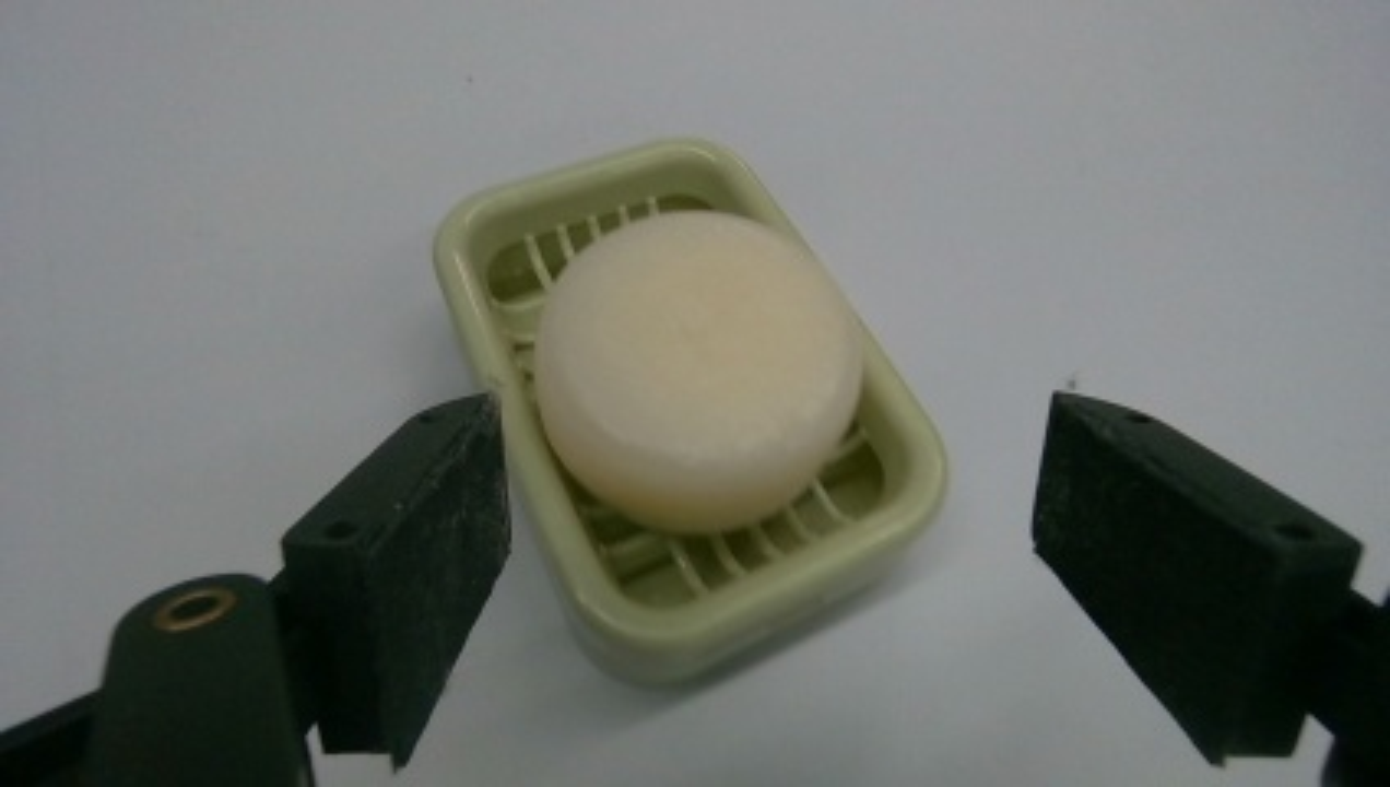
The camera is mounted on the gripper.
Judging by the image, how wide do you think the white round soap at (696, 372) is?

6.8 cm

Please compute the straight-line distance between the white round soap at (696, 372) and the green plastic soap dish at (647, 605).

5.1 cm

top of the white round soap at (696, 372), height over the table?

4.3 cm

